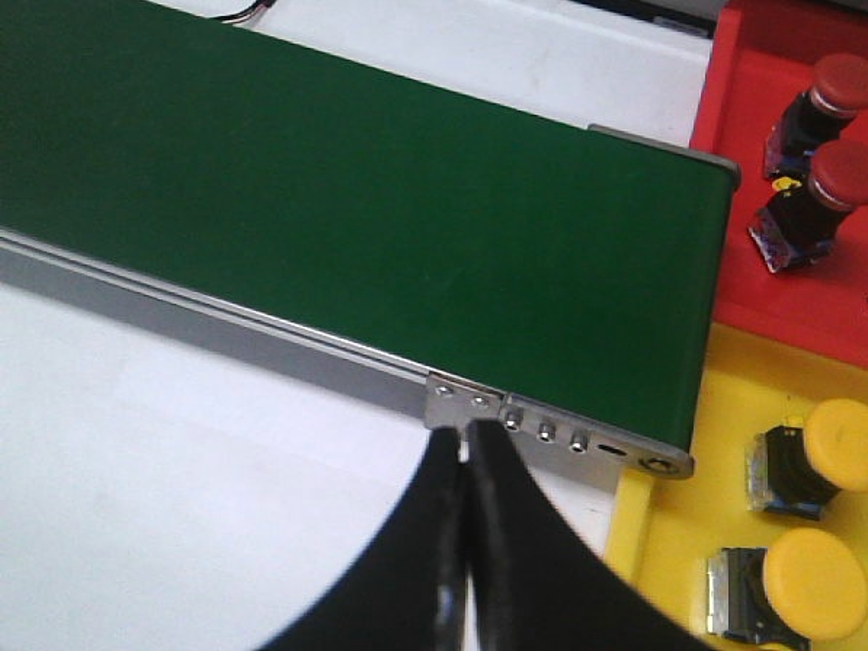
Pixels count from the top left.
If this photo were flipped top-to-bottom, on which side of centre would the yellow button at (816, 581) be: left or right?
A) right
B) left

A) right

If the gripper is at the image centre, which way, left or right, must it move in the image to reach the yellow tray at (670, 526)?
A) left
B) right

B) right

